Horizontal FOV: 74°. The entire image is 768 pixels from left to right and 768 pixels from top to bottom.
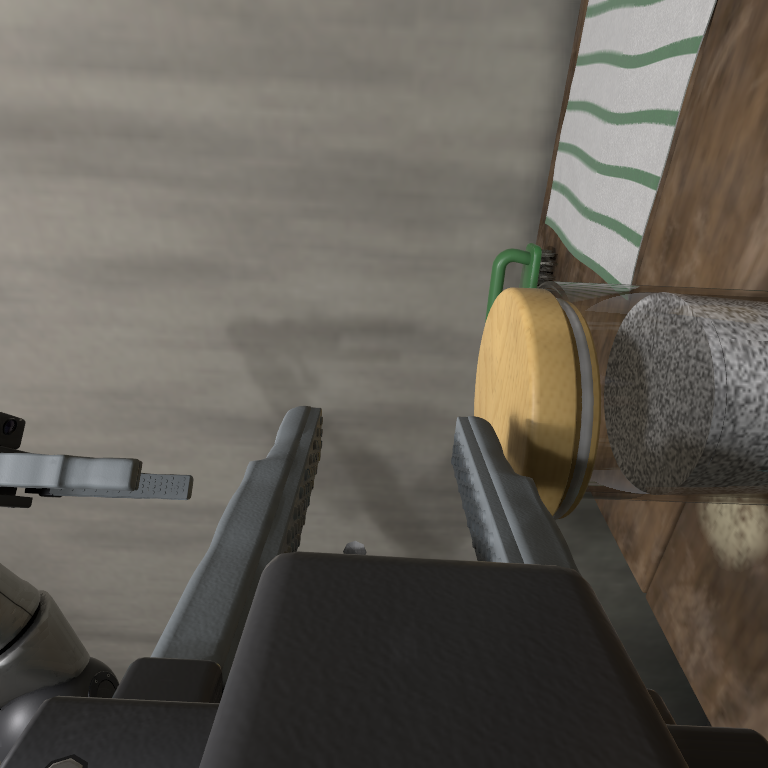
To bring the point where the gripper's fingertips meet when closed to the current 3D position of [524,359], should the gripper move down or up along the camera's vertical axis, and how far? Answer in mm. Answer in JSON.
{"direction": "up", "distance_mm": 25}

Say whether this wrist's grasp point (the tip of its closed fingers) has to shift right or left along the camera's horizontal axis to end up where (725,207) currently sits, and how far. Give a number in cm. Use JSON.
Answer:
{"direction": "right", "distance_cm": 23.9}

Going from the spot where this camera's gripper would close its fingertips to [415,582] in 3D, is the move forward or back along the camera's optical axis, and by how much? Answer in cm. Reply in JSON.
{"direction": "back", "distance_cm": 12.2}

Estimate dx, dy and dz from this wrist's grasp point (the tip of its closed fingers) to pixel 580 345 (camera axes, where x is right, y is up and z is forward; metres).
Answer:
(0.067, 0.030, 0.010)

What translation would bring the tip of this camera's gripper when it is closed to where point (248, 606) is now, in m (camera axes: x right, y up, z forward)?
(-0.024, -0.020, -0.084)

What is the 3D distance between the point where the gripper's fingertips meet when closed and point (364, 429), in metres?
0.83

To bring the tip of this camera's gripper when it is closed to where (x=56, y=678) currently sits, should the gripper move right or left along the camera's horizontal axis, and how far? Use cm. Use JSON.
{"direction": "left", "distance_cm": 26.2}

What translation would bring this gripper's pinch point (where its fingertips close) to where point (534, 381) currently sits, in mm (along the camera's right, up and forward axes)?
(49, 18, 2)

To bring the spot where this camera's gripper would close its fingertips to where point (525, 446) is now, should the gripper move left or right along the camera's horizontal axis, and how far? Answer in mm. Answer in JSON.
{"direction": "right", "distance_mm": 47}

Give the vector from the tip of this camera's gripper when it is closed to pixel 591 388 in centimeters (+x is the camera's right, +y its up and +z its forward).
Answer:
(6.9, 1.5, 0.5)

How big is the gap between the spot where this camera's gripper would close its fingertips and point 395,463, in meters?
0.88

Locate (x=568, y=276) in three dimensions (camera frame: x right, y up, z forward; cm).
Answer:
(23.8, 13.9, 65.8)

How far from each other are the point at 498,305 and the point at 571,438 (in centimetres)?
7.4

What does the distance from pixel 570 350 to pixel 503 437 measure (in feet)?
0.15

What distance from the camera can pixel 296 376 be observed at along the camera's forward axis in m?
0.94

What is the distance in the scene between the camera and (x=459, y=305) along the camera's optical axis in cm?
86.7

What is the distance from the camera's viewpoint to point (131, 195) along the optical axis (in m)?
0.78

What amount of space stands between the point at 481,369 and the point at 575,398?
3.31 inches

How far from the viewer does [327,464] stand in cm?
103.3

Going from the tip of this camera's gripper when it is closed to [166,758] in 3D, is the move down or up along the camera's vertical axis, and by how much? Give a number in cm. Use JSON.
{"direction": "down", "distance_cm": 2.1}
